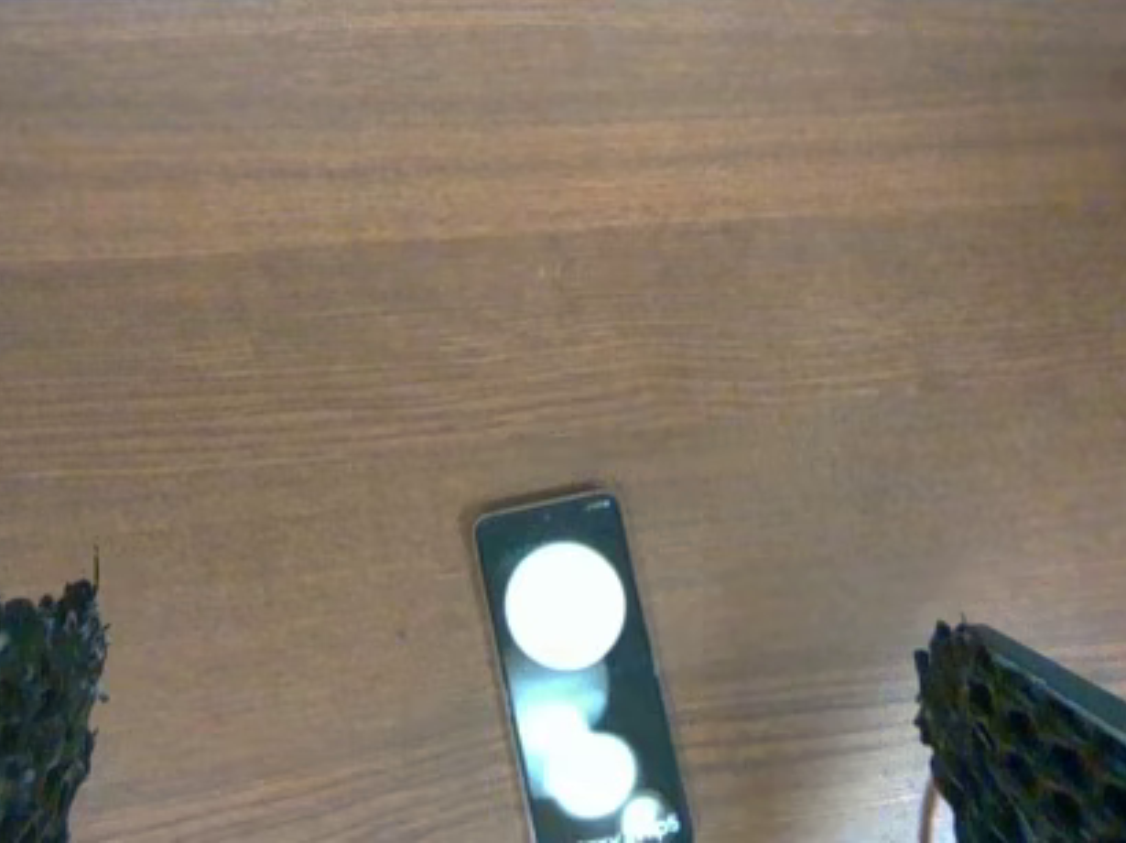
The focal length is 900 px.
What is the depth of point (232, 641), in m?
0.39
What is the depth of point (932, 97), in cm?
53.3
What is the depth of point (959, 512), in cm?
46.7
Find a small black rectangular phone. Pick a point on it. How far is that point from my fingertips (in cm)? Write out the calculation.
Where the fingertips would meet: at (519, 666), depth ~ 9.5 cm
Small black rectangular phone: at (602, 789), depth ~ 40.0 cm
Ahead = object depth - fingertip depth = 40.0 - 9.5 = 30.5 cm
Right of the fingertips ~ 3.4 cm
Down from the fingertips ~ 16.4 cm
Total distance = sqrt(ahead**2 + right**2 + down**2) = sqrt(30.5**2 + 3.4**2 + 16.4**2) = 34.8 cm
